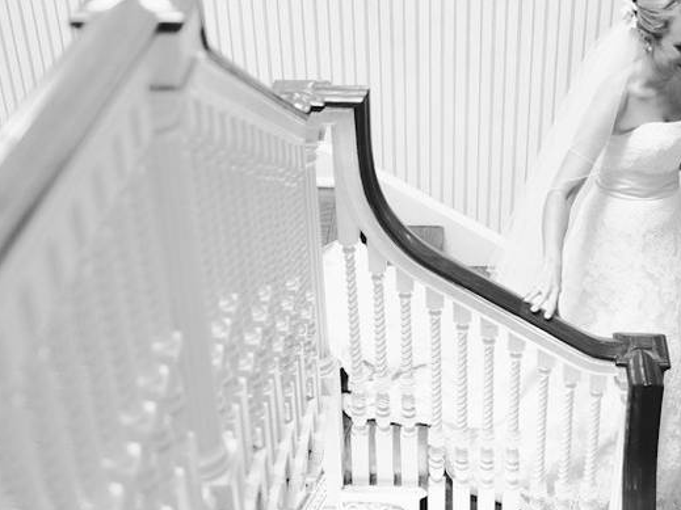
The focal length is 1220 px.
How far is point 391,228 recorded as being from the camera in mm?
3607

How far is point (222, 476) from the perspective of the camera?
7.44 feet

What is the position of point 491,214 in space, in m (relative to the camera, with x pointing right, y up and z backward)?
(0.78, 0.21, -6.30)

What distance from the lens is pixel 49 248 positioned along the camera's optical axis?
145 cm

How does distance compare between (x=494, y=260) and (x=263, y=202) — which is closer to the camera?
(x=263, y=202)

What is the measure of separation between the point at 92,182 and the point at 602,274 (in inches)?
128

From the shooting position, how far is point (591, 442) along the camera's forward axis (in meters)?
3.92

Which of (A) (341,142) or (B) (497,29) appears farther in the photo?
(B) (497,29)

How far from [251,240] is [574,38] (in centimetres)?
354

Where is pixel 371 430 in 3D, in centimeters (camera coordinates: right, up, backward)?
(10, -58, -401)

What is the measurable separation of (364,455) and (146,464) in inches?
86.3

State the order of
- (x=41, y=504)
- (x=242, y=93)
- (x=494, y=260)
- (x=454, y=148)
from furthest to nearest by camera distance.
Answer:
1. (x=454, y=148)
2. (x=494, y=260)
3. (x=242, y=93)
4. (x=41, y=504)

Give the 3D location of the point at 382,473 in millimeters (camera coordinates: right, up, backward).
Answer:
(139, -724, -4031)

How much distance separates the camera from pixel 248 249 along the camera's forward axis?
2.57m

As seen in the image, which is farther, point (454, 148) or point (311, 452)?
point (454, 148)

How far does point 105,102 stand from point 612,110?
116 inches

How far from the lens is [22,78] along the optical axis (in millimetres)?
6197

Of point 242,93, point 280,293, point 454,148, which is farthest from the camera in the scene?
point 454,148

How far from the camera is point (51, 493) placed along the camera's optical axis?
158cm

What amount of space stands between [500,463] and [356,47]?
2.57m

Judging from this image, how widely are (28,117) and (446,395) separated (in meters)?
2.95

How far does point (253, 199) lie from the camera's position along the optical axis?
2597 mm

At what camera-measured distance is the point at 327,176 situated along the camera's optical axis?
20.7 ft
